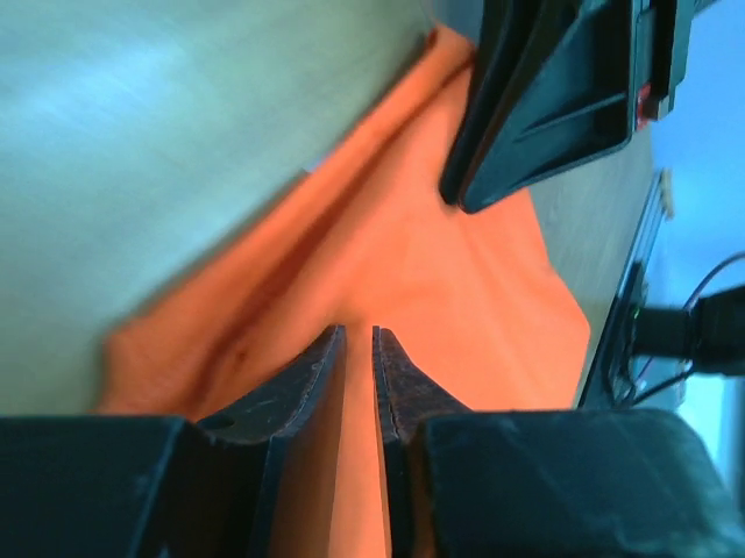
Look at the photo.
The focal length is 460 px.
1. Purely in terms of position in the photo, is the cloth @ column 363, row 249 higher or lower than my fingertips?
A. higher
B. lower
A
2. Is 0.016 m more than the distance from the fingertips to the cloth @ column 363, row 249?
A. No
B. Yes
A
